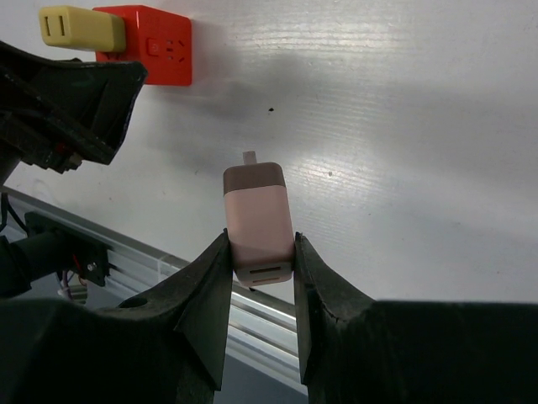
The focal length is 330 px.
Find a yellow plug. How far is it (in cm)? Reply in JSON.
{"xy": [70, 27], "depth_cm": 22.5}
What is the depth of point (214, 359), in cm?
9.3
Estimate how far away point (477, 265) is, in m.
0.233
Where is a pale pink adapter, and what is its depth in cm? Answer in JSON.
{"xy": [258, 218], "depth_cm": 13.2}
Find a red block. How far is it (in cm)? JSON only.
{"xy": [160, 35], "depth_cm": 27.0}
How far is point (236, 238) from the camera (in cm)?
13.0
